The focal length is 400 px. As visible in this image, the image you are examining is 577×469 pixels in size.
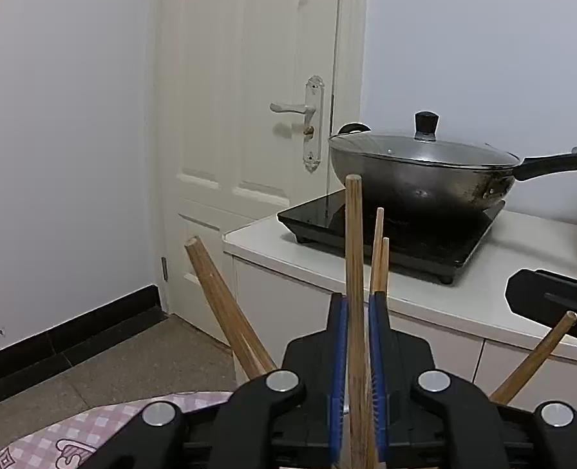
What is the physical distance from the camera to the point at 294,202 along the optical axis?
1147 millimetres

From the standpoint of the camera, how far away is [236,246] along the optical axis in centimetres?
59.4

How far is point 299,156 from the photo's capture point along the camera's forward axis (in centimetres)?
109.0

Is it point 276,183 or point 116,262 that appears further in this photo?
point 116,262

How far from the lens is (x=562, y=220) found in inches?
27.88

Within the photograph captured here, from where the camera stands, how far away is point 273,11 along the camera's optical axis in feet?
3.331

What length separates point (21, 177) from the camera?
3.937 ft

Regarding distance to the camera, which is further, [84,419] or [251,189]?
[251,189]

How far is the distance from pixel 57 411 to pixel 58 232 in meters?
0.661

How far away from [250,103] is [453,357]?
95.8 cm

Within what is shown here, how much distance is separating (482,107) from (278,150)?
58.4 centimetres

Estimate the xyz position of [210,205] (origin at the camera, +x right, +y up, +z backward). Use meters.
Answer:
(-0.276, 0.098, -1.394)

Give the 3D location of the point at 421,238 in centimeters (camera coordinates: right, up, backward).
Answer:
(17.5, -0.7, -50.9)

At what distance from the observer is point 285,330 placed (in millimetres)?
574

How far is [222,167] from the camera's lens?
1.308m

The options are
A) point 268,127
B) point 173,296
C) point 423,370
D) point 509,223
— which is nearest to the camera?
point 423,370

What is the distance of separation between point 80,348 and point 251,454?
1.721 meters

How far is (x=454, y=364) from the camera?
1.377 feet

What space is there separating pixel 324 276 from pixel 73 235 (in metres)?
1.292

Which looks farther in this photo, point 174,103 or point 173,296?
point 173,296

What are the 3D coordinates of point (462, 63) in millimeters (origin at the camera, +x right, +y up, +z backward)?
(366, 370, -745)

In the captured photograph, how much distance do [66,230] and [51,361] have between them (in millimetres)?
534

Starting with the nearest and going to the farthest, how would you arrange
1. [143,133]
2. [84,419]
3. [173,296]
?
[84,419]
[143,133]
[173,296]
